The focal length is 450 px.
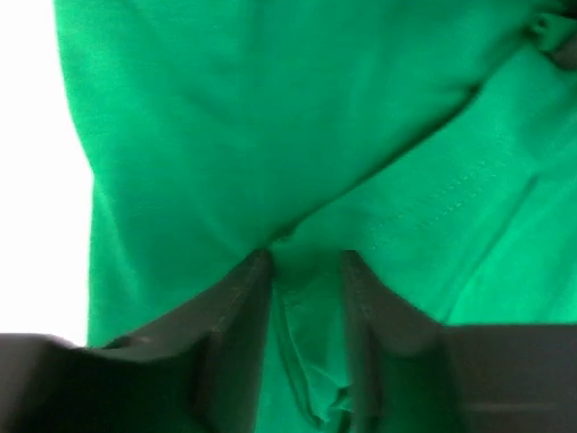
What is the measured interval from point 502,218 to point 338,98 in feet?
0.251

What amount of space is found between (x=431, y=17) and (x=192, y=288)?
115 millimetres

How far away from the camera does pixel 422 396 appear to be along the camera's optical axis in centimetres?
4.9

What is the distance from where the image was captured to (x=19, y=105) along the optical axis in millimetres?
135

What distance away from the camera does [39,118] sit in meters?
0.137

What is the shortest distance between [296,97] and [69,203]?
8.0 centimetres

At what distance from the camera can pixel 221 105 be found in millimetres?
132

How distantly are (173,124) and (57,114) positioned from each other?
3.7 centimetres

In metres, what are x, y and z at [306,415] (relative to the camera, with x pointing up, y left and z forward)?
(-0.077, -0.007, 0.172)

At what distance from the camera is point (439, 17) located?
13.1cm

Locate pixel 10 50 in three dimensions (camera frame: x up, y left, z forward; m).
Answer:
(0.047, 0.078, 0.130)

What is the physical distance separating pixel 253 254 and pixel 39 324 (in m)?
0.081

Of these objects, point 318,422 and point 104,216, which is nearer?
point 104,216

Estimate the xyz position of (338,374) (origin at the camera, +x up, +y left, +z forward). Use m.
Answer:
(-0.057, -0.018, 0.160)

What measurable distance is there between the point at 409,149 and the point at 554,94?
0.054m

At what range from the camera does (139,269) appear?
0.482 ft

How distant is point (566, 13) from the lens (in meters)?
0.133

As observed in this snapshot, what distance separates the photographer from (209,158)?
5.37 inches

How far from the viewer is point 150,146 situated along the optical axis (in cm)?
13.2

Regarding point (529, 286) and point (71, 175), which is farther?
point (529, 286)

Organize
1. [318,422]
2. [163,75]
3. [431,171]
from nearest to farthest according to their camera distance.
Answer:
[163,75], [431,171], [318,422]

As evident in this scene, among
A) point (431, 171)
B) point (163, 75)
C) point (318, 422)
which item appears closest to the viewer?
point (163, 75)

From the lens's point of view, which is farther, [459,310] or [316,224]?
[459,310]
